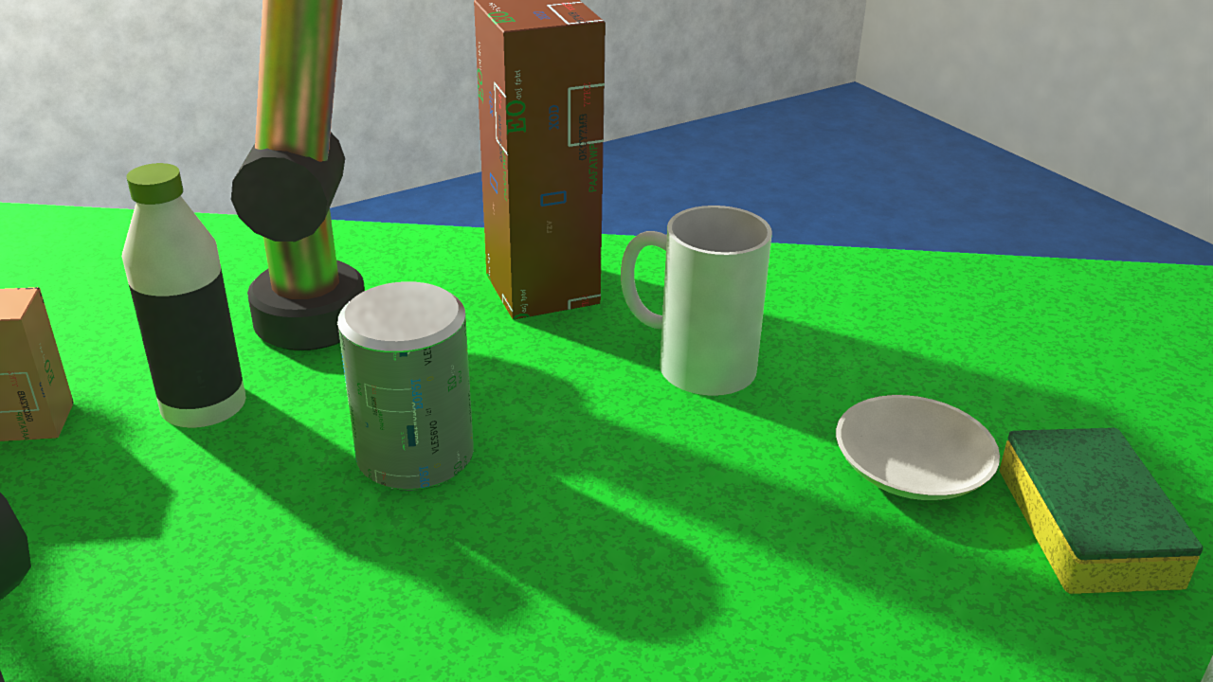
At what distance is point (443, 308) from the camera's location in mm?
672

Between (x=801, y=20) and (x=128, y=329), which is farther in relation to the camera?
(x=801, y=20)

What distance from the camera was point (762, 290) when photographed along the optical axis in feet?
2.510

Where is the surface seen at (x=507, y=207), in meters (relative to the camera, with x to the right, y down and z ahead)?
(-0.071, -0.095, 0.819)

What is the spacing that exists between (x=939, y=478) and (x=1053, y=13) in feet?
9.501

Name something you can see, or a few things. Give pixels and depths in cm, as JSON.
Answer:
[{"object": "bottle", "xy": [180, 303], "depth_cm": 70.1}, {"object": "can", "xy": [407, 384], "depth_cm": 65.4}]

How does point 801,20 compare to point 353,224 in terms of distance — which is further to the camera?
point 801,20

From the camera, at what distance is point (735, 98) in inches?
145.70

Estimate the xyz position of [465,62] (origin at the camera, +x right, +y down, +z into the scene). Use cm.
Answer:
(-38.2, -75.7, 310.3)

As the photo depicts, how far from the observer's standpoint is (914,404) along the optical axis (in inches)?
29.72

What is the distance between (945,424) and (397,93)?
2.521 metres

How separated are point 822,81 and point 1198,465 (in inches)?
129.98

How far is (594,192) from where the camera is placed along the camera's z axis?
2.736 feet

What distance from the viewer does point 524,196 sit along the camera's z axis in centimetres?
81.5

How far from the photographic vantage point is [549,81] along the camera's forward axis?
2.542 ft

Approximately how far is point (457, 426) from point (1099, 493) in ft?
1.243

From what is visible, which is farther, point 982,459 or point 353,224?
point 353,224

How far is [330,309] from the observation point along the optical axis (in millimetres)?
815
